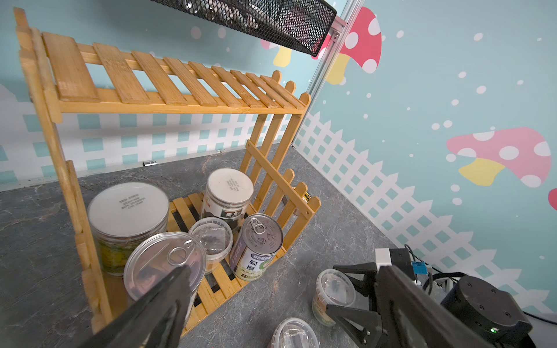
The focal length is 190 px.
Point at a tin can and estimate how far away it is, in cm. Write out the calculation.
Pixel: (258, 244)
Opposite edges: (237, 239), (274, 255)
Size in the image = √((274 − 237)² + (255 − 239)²) = 40 px
Actual size ≈ 6.3 cm
Distance = focal length × actual size ÷ size in the image = 190 × 6.3 ÷ 40 = 29.9 cm
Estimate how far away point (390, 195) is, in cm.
68.2
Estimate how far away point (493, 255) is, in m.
0.534
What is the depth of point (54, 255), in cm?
28.0
